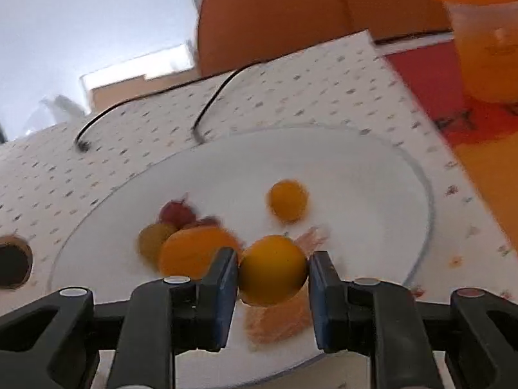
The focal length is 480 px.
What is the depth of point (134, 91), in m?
1.74
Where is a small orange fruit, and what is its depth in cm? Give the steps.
Location: (273, 270)
Edge pixels: (273, 235), (273, 305)
Size in the image = 305 - 235 = 70 px
True size: about 2.0 cm
Distance = focal length * true size / size in the image = 480 * 2.0 / 70 = 13.7 cm
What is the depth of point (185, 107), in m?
0.52
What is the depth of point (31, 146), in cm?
55.6
